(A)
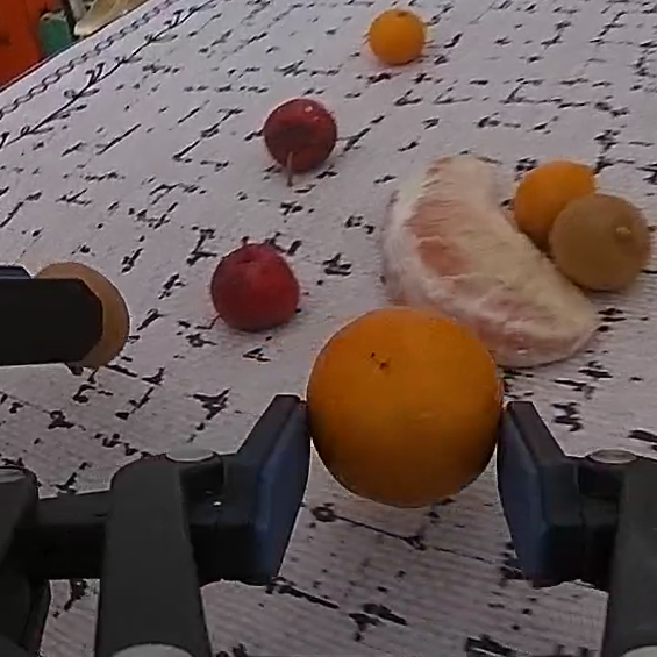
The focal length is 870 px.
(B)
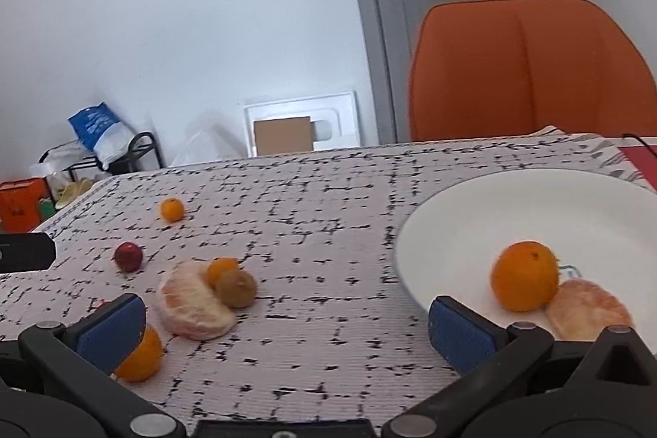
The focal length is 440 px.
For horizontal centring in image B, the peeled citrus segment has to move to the right.
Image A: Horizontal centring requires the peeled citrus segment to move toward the left.
